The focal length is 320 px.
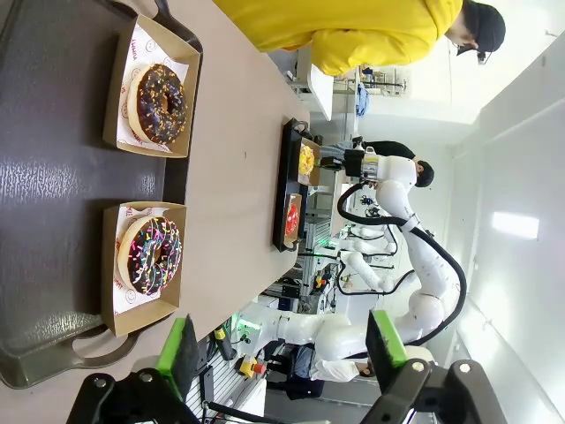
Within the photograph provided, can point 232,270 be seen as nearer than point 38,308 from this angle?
No

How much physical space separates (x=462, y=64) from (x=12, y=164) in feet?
16.13

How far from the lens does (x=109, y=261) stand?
0.965ft

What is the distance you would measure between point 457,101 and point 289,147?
4.06m

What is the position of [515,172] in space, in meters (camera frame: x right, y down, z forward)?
(2.399, -0.450, 2.654)

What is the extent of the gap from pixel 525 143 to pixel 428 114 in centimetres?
172.3

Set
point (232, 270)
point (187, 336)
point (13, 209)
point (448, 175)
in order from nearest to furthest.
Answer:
point (187, 336) < point (13, 209) < point (232, 270) < point (448, 175)

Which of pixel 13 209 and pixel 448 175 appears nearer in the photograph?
pixel 13 209

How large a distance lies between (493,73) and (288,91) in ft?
12.95

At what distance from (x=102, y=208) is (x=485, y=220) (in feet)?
13.30

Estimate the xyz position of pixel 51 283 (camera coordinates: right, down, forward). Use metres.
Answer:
(-0.219, 0.064, 0.243)

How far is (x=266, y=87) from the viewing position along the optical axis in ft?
2.35

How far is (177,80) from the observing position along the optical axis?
347 mm

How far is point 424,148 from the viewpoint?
450.7cm

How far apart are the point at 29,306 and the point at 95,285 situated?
8.9 cm

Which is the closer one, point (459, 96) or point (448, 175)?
point (459, 96)

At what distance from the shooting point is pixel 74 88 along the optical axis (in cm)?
24.4

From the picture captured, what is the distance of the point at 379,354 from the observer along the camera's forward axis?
11.2 cm

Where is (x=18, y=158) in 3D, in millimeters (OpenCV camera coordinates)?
(-220, -48, 197)

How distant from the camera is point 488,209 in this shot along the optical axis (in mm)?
3280

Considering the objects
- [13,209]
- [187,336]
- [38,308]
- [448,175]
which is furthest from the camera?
[448,175]

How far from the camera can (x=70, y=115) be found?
0.804ft

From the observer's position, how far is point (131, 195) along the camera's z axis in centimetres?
34.6
